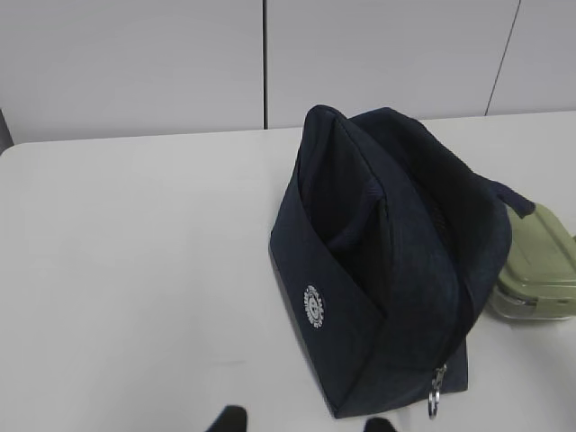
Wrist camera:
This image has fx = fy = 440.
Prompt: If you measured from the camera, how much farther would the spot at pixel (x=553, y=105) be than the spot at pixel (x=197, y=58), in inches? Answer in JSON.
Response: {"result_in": 6.3}

